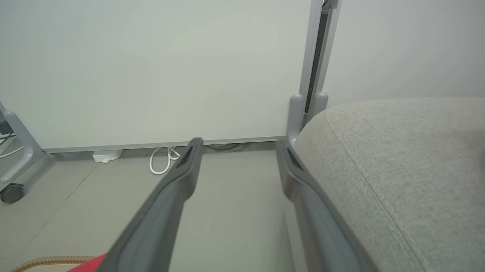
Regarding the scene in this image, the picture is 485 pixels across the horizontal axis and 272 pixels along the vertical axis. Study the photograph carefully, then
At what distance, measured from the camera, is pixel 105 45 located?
0.48 m

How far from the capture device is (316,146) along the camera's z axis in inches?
10.47

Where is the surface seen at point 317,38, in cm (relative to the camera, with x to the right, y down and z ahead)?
(20.6, -26.1, 49.5)

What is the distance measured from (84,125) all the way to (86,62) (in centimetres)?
23.1

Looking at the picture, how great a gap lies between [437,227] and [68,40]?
760 millimetres

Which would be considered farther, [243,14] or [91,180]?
[91,180]

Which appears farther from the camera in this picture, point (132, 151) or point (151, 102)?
point (132, 151)

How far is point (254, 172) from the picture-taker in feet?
2.10

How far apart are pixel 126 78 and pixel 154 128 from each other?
0.18 metres

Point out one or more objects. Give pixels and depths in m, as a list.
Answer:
- white wall panel (151, 72): 0.525 m

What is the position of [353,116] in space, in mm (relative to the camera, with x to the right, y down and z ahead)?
(161, -27, 262)

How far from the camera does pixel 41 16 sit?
0.43m

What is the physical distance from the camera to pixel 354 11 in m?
0.46

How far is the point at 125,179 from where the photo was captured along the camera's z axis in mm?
636

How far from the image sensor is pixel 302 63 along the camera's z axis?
20.82 inches

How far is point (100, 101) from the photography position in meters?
0.57

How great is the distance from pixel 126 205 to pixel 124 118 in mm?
276

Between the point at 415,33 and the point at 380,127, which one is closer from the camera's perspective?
the point at 380,127
